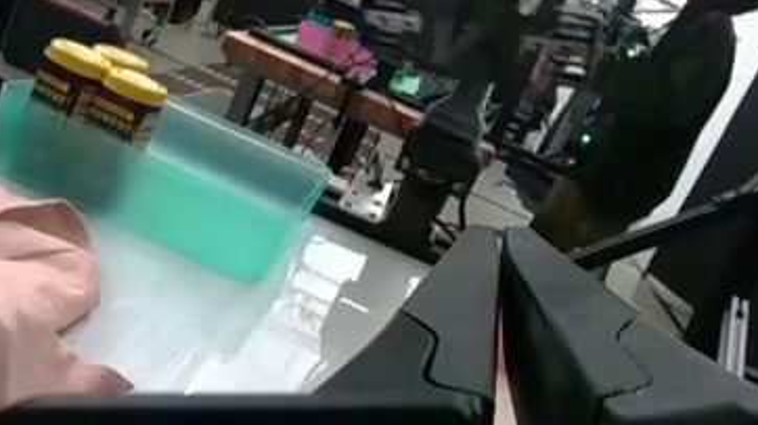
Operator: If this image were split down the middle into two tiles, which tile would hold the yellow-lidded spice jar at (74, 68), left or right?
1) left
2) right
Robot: 1)
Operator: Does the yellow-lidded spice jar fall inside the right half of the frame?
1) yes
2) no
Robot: 2)
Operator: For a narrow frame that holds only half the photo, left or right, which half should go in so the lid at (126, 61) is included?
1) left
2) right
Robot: 1)
